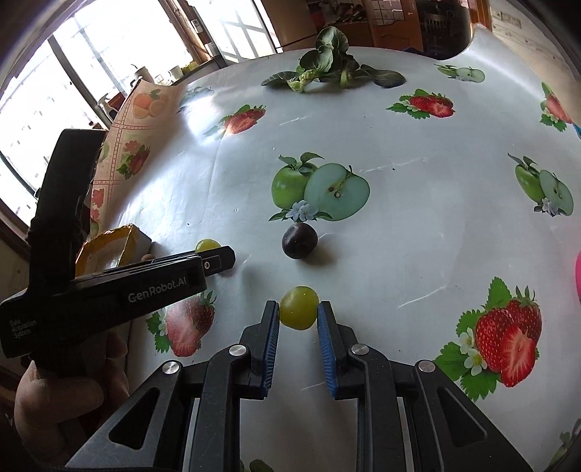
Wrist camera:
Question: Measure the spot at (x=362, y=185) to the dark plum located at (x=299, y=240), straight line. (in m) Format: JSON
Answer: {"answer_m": 0.077}

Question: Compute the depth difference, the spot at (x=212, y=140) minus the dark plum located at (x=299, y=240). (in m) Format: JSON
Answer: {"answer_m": 0.113}

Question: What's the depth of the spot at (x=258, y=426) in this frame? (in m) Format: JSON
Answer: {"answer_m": 0.113}

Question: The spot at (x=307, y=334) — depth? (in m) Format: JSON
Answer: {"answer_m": 0.141}

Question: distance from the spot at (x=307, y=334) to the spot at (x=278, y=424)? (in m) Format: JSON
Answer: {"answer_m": 0.066}

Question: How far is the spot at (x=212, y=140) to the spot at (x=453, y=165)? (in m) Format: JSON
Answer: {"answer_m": 0.296}

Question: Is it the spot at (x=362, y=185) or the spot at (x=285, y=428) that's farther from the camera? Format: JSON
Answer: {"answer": "spot at (x=362, y=185)"}

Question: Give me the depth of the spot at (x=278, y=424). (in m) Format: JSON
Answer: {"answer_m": 0.111}

